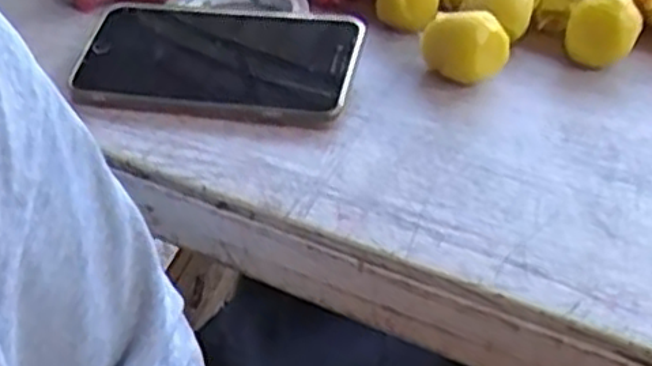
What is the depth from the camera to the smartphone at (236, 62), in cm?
46.7
